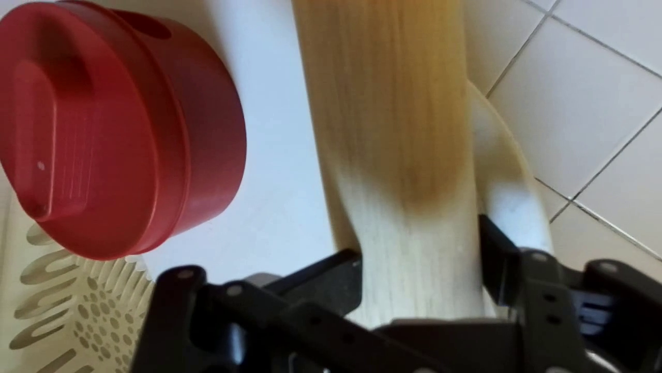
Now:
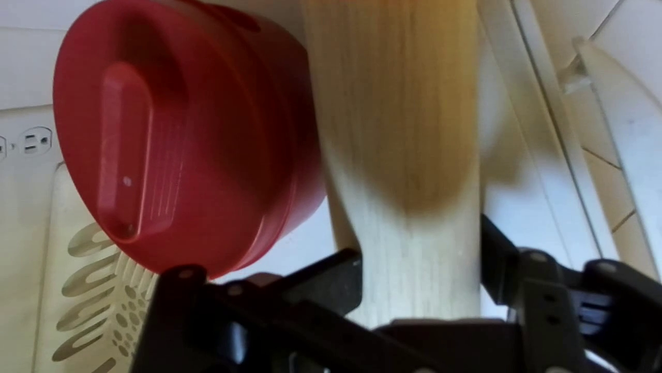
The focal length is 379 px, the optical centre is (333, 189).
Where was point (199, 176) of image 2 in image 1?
[104, 164]
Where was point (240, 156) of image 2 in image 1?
[137, 147]
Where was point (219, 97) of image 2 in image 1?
[118, 94]
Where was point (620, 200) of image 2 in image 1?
hidden
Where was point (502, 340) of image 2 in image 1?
on the gripper
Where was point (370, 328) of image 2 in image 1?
on the gripper
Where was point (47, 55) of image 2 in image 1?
hidden
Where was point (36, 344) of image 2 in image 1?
out of view
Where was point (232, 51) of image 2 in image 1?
[132, 55]
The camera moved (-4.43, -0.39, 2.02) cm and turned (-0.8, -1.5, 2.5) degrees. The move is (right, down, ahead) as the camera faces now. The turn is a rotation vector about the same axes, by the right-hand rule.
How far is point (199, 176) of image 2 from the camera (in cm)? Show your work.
Same point in image 1: (104, 164)
Lens distortion: small
Without the rotation = (104, 164) rotated by (0.8, 1.5, -2.5) degrees = (116, 169)
Disparity in x = 116 − 199 = -83 px
Pixels from centre = 116 − 333 = -217 px
Depth = (focal length × move right − pixels from centre × move ahead) / disparity = (379 × (-4.43) − (-217) × 2.02) / (-83) = (-1678.97 − (-438.34)) / (-83) = -1240.63 / (-83) = 14.9 cm
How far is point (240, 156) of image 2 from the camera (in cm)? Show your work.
Same point in image 1: (137, 147)
Lens distortion: small
Without the rotation = (137, 147) rotated by (0.8, 1.5, -2.5) degrees = (147, 151)
Disparity in x = 147 − 240 = -93 px
Pixels from centre = 147 − 333 = -186 px
Depth = (focal length × move right − pixels from centre × move ahead) / disparity = (379 × (-4.43) − (-186) × 2.02) / (-93) = (-1678.97 − (-375.72)) / (-93) = -1303.25 / (-93) = 14.0 cm
